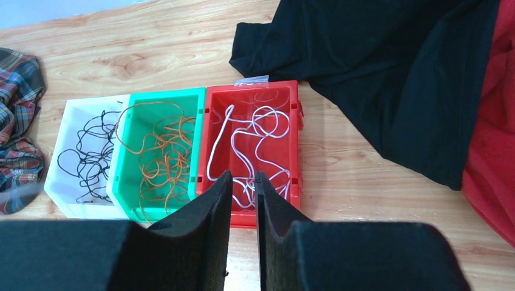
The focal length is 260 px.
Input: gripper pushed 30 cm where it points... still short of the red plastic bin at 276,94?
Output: no
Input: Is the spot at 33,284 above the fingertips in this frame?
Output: no
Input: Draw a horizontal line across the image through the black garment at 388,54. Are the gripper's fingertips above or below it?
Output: below
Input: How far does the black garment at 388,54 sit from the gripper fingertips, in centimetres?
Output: 29.8
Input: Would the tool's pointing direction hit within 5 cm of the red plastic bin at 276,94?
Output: no
